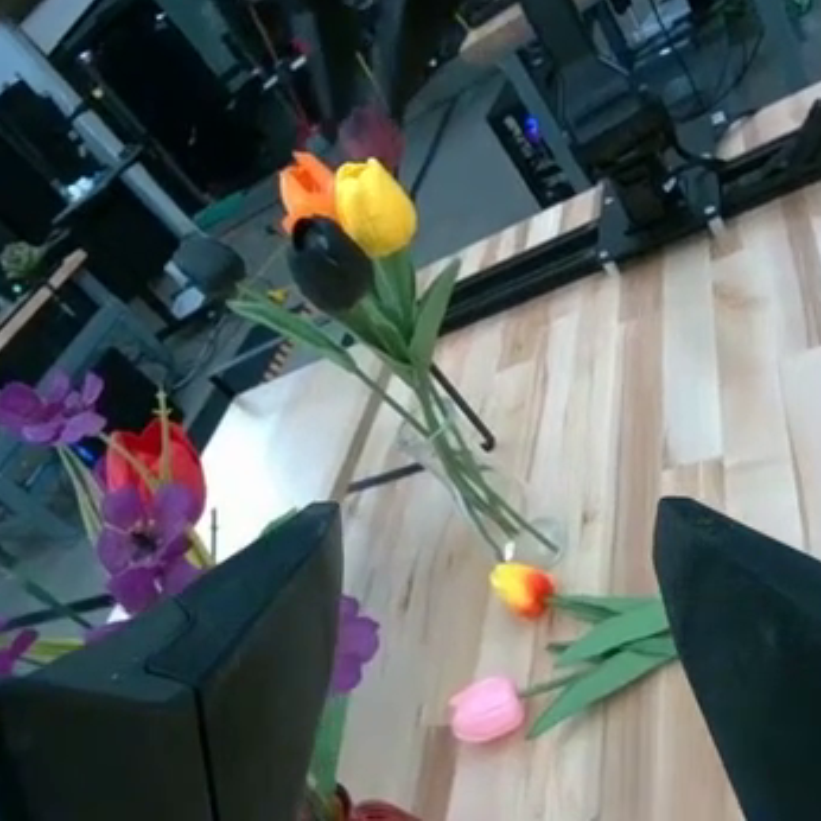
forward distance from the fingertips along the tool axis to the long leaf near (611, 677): 27.0 centimetres
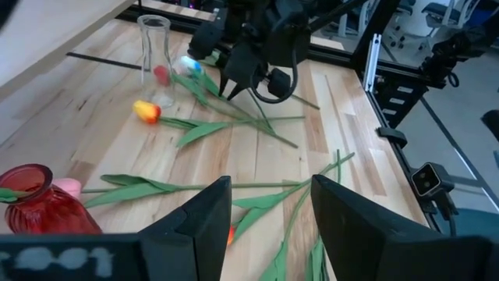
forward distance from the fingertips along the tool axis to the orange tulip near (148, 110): 30.5 centimetres
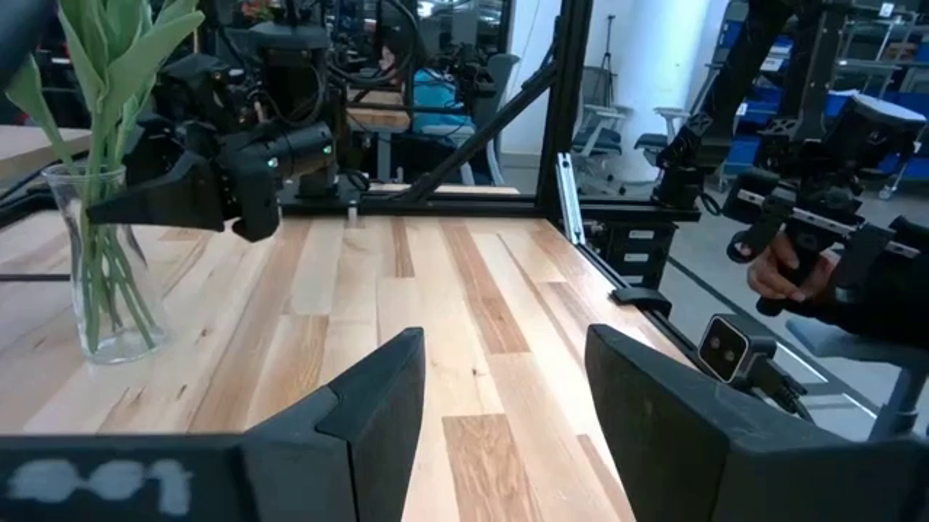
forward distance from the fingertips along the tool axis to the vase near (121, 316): 22.1 centimetres
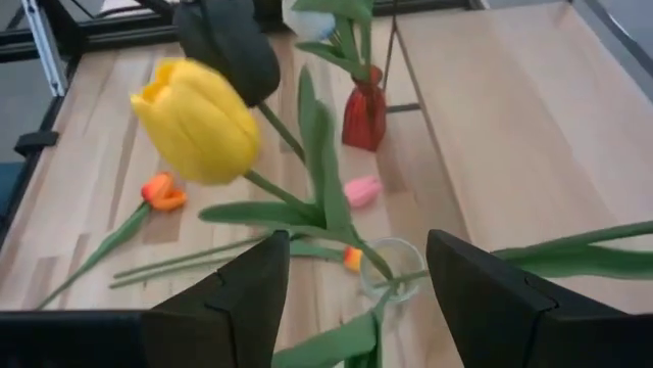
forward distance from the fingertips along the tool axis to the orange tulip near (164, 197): 29.1 centimetres
